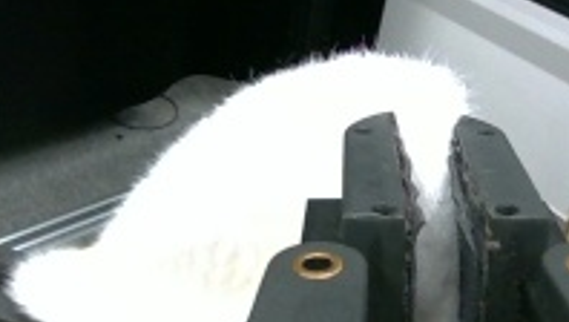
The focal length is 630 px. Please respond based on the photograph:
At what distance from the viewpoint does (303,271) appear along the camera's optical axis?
7.0 cm

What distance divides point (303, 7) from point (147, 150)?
61.5 centimetres

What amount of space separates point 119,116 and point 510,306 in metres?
1.850

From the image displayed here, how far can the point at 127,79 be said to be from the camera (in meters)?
1.785

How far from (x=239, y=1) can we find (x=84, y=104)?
516 mm

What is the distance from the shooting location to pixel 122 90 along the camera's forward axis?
1.795m

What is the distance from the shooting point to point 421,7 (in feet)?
5.418

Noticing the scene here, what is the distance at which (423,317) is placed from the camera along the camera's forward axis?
9.3 centimetres

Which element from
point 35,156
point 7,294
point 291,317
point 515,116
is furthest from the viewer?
point 35,156

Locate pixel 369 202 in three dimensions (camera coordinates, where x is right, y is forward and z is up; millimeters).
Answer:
(11, 81, -5)

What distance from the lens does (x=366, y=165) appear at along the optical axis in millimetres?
91

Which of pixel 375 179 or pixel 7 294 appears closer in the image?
pixel 375 179

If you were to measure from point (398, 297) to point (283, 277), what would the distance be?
0.020 metres

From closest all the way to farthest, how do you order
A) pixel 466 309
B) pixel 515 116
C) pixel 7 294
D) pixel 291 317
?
1. pixel 291 317
2. pixel 466 309
3. pixel 7 294
4. pixel 515 116

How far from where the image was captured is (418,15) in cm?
166.8

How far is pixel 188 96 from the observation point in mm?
2029

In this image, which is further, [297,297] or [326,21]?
[326,21]

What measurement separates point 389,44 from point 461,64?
0.871 feet

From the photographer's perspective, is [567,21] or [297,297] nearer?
[297,297]

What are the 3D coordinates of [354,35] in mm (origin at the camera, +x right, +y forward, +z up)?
(179, 1544, 314)

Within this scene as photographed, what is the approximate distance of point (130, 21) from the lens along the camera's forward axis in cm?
167.8

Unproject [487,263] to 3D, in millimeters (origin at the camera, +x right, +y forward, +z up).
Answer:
(25, 77, -13)

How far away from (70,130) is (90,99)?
108mm
